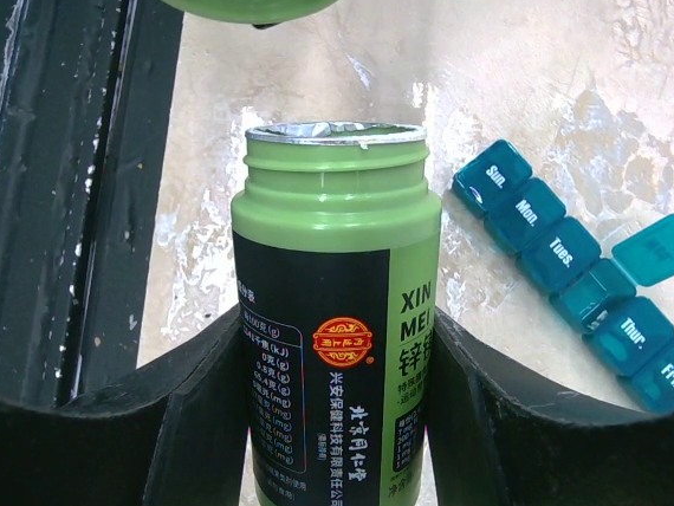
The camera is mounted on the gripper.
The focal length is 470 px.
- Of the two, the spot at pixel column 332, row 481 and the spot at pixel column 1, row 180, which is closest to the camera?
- The spot at pixel column 332, row 481.
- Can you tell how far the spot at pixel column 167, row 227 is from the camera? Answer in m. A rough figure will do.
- 0.28 m.
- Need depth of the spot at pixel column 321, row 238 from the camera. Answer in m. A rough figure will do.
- 0.09 m.
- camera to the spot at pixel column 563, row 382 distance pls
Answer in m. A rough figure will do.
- 0.26 m.
